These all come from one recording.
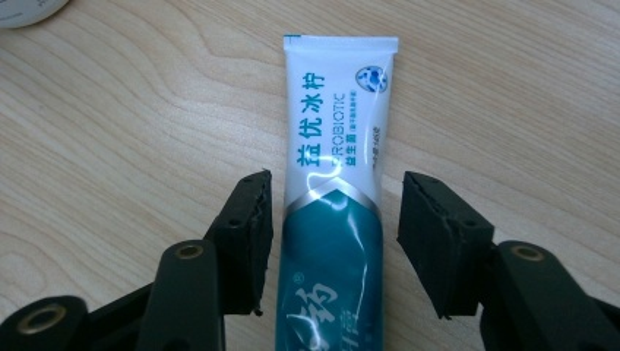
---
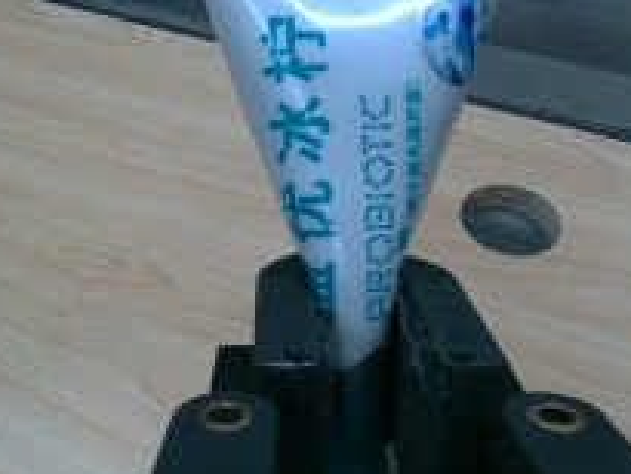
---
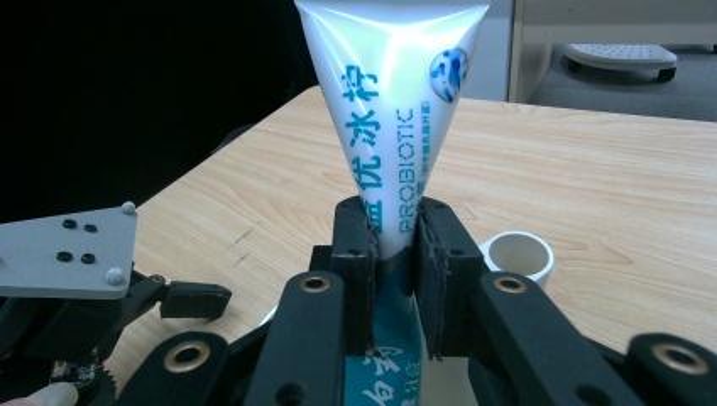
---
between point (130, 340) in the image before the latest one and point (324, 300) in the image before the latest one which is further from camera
Point (130, 340) in the image before the latest one is further away.
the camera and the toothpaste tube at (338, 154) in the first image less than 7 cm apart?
no
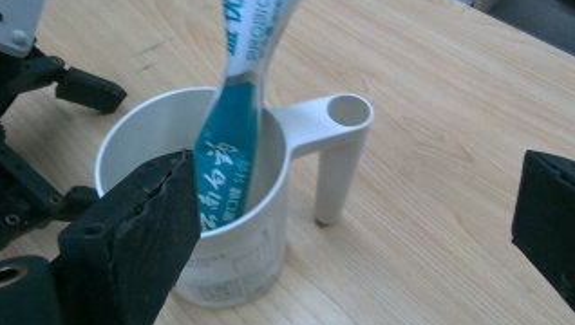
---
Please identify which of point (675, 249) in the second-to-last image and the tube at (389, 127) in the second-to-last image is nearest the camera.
The tube at (389, 127) in the second-to-last image is closer to the camera.
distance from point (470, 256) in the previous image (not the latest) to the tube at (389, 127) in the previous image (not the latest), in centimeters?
approx 3.1 cm
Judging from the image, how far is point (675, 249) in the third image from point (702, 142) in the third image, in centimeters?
I'd say 13.1 cm.
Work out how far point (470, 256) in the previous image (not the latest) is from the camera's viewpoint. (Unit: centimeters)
Its depth is about 7.5 cm.
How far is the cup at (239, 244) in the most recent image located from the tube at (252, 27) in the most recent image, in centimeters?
About 8.1 cm apart.
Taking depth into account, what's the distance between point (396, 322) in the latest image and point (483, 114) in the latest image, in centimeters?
Roughly 18.5 cm in a straight line.
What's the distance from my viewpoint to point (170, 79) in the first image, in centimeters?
Roughly 14.1 cm from the viewpoint.
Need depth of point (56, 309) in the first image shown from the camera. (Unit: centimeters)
5.4 cm, roughly.
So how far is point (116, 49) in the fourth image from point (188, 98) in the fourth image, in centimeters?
roughly 20.9 cm
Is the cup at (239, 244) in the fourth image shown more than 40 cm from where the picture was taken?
no
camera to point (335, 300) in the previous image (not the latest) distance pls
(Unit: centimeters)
Somewhere near 6.6 cm.
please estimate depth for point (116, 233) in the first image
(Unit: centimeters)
Somewhere near 12.7 cm.
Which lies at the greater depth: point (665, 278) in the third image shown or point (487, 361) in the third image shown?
Point (665, 278) in the third image shown lies farther out.
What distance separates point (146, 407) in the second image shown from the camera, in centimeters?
The camera is 26.1 cm from point (146, 407) in the second image shown.
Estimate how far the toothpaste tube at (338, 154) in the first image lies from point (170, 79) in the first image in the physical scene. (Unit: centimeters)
Looks like 8.6 cm.
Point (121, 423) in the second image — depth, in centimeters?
25.7 cm, roughly.
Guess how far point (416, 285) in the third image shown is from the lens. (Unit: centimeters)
Its depth is about 9.3 cm.
